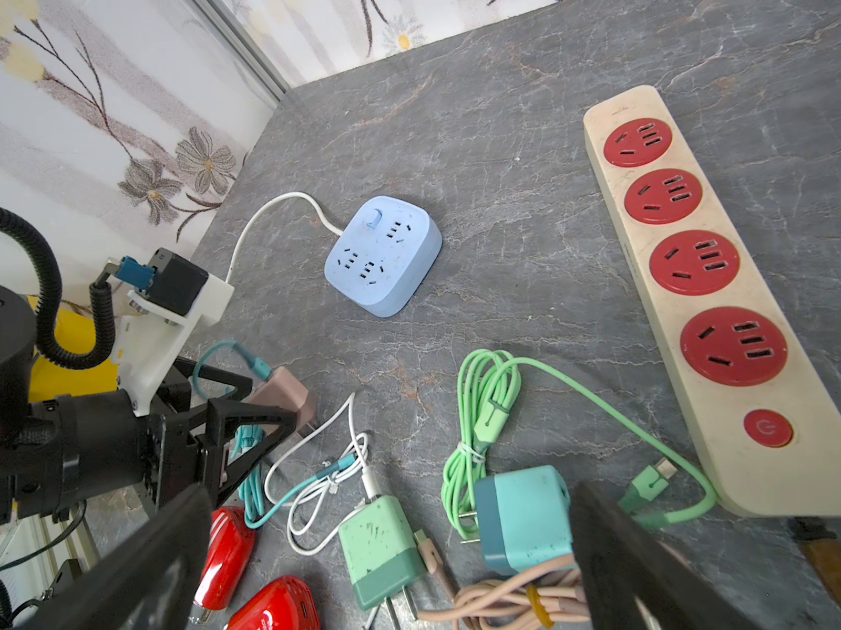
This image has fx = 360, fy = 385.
Q1. What's the depth of the red shaver @ (279, 609) in this frame?
A1. Approx. 235 mm.

Q2. How far vertically does the red shaver @ (279, 609) sit from the gripper's forward line, in the gripper's own frame?
A2. Down: 185 mm.

Q3. Lateral offset direction of the red shaver @ (279, 609) relative to the TCP: left or right?
A3. Left.

